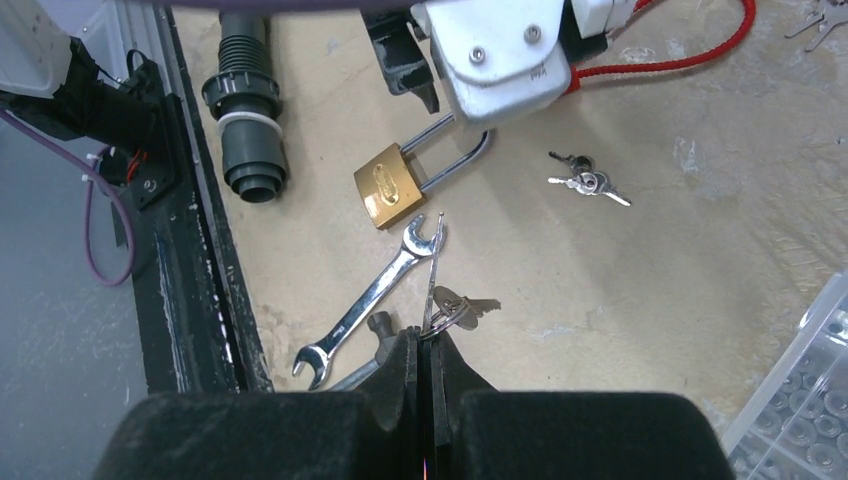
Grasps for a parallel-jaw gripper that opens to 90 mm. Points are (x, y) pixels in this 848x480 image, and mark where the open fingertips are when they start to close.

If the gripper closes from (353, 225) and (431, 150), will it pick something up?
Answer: Yes

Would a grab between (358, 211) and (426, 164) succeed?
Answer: Yes

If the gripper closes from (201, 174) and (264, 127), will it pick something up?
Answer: No

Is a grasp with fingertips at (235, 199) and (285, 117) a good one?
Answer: Yes

